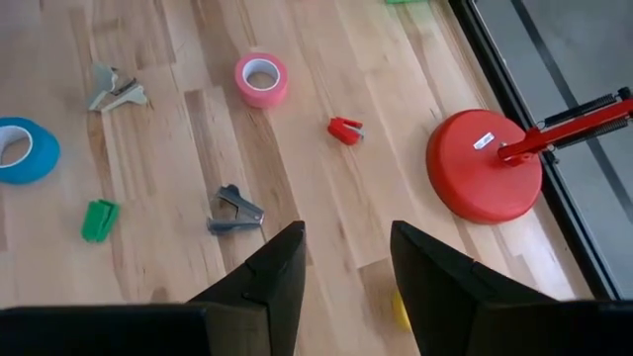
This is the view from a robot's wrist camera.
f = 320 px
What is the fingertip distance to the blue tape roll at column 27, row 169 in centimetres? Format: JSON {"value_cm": 35.0}
